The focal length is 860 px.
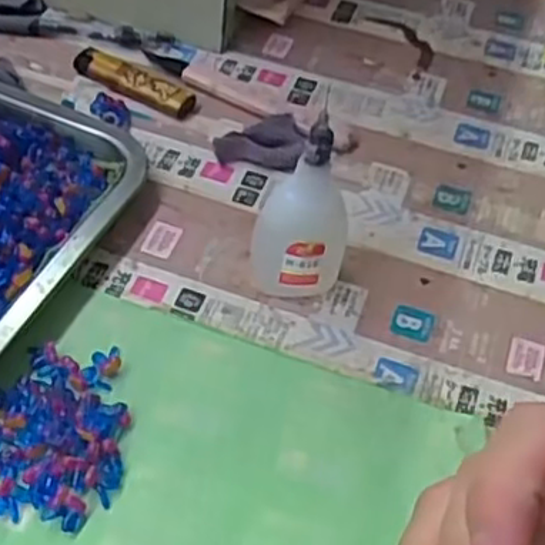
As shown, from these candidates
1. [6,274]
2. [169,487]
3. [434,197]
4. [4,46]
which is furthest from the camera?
[4,46]

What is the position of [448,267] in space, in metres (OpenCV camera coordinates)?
(0.092, -0.002, 0.467)

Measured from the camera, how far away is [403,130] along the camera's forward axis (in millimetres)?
540

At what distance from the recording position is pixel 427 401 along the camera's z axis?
0.404m

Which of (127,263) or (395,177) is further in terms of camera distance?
(395,177)

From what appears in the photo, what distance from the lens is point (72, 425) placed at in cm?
36.3

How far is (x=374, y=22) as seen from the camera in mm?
618

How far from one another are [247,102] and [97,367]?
0.711ft

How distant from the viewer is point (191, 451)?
1.216 feet

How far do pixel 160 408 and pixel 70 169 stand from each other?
0.533 ft

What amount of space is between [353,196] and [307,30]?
162mm

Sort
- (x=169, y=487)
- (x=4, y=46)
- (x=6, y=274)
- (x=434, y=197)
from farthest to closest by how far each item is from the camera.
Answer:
(x=4, y=46) → (x=434, y=197) → (x=6, y=274) → (x=169, y=487)

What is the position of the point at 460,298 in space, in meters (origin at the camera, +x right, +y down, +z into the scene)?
(0.095, 0.014, 0.451)

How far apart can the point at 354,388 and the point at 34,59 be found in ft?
1.010

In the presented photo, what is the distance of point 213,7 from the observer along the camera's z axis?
558mm

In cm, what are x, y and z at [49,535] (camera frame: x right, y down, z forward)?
(-9.0, 10.7, 33.4)

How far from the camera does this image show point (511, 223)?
19.40 inches

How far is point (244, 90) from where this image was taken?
0.541 meters

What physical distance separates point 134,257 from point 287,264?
0.272ft

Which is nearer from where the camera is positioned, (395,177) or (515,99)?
(395,177)

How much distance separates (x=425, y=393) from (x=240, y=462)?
97mm

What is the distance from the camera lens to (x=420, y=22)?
0.620 meters

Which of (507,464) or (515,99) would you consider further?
(515,99)
